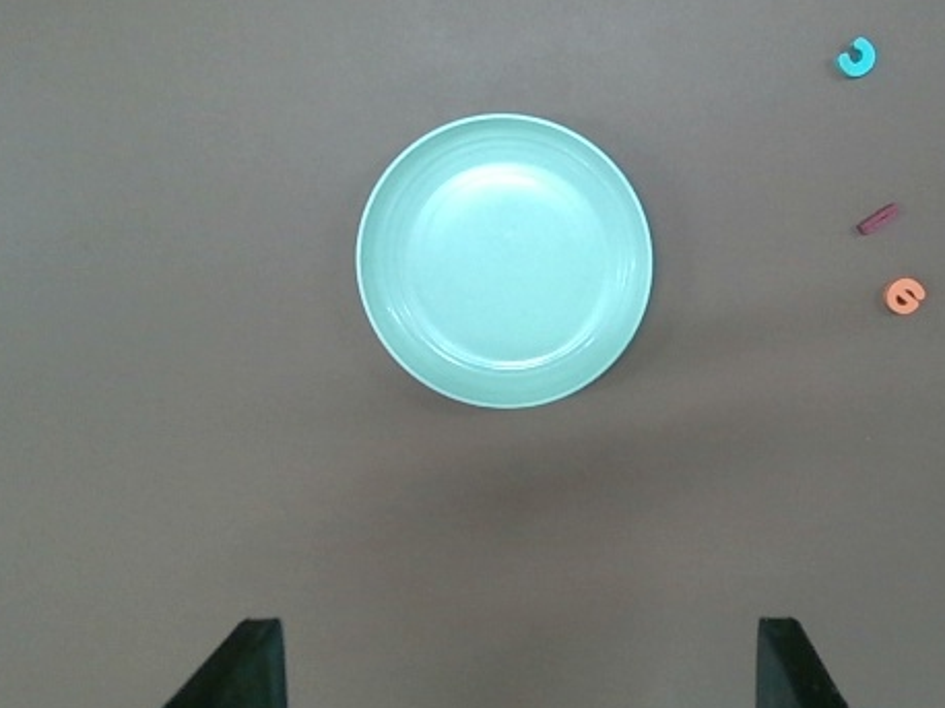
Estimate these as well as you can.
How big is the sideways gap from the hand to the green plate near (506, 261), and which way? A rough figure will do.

Left by 4 cm

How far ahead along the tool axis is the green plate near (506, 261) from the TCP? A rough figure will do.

40 cm

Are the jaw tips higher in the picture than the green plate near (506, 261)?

No

